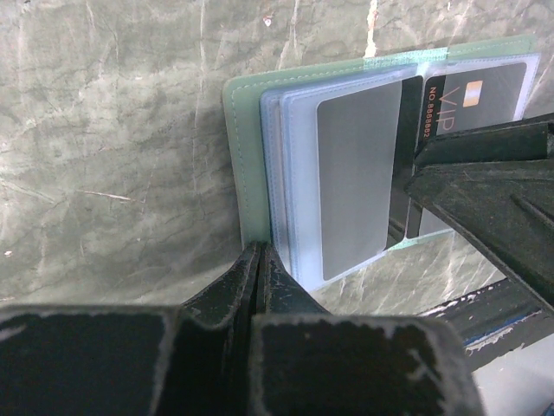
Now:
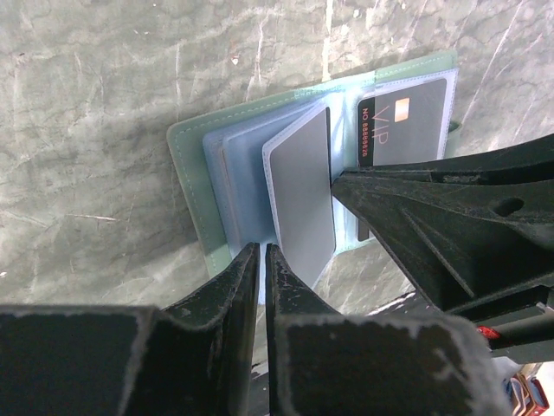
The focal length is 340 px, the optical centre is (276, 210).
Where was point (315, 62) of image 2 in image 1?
[359, 28]
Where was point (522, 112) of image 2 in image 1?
out of view
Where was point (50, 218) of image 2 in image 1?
[59, 194]
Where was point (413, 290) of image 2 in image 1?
[457, 298]
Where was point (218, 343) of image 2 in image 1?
on the gripper
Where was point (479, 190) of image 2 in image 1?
moved
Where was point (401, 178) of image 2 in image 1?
moved
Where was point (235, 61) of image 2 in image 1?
[267, 22]
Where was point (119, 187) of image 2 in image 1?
[135, 163]
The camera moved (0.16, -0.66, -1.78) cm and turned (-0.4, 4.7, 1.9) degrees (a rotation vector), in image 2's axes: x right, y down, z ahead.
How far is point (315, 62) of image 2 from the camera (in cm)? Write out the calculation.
Same point in image 1: (359, 28)
Lens distortion: small
With the camera's turn undone = (359, 28) rotated by (0.4, -4.7, -1.9) degrees = (324, 26)
Parallax in y = 26 - 62 = -36 px
Pixels from centre = 26 - 210 = -184 px
Depth = (focal length * move down - pixels from centre * move ahead) / parallax = (340 * (-0.66) - (-184) * (-1.78)) / (-36) = (-224.4 - 327.52) / (-36) = -551.92 / (-36) = 15.3 cm
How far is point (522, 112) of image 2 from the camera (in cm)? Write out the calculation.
Same point in image 1: out of view, so can't triangulate
Estimated depth ≈ 25.4 cm
